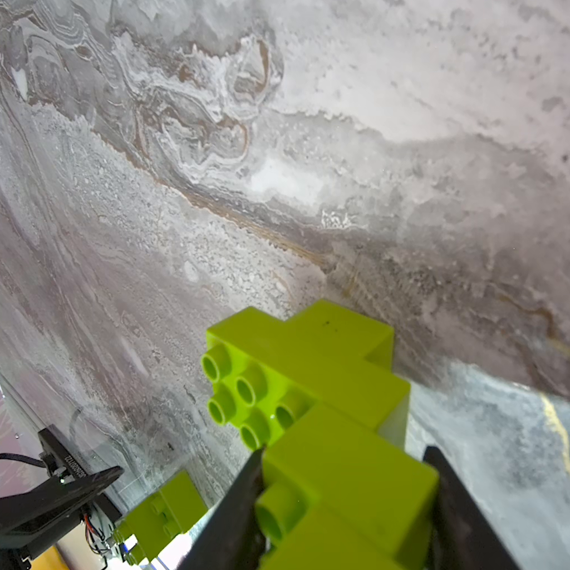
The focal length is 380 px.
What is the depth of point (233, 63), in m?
0.13
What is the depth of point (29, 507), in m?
0.24
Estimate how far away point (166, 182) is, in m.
0.18
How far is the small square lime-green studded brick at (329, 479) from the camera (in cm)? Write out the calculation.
True size ≈ 3.5 cm
Opposite edges: (263, 466), (432, 501)
Apparent size = √((432 − 263)² + (501 − 466)²) = 173 px
Depth = focal length × true size / apparent size = 380 × 3.5 / 173 = 7.7 cm
